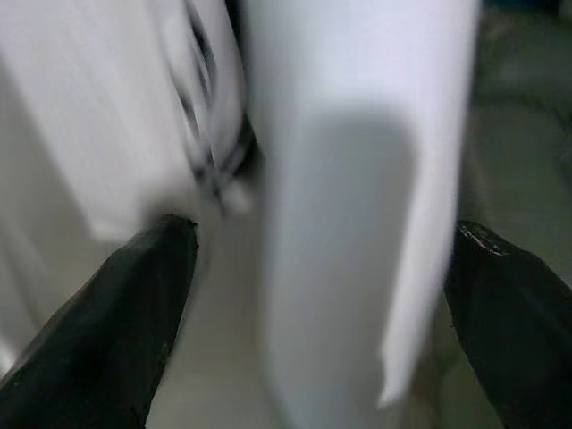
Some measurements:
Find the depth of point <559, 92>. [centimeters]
83.1 cm
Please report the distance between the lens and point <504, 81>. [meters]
0.837 m
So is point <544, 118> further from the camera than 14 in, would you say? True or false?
true
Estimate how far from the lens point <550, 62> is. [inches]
32.6 in
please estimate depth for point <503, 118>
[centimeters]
84.2 cm
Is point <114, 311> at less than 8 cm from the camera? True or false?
true
